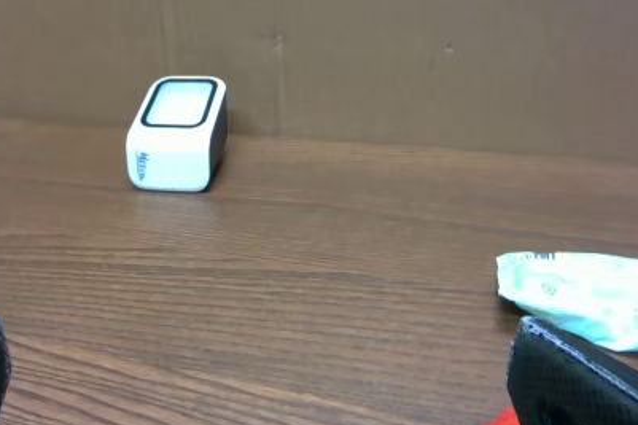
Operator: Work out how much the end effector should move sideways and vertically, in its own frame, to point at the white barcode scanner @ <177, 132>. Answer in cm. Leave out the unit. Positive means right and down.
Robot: (-8.4, 12.7)
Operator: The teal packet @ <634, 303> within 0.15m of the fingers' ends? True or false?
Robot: false
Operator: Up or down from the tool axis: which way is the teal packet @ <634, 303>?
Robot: down
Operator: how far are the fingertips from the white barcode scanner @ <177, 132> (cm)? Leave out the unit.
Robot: 44.5
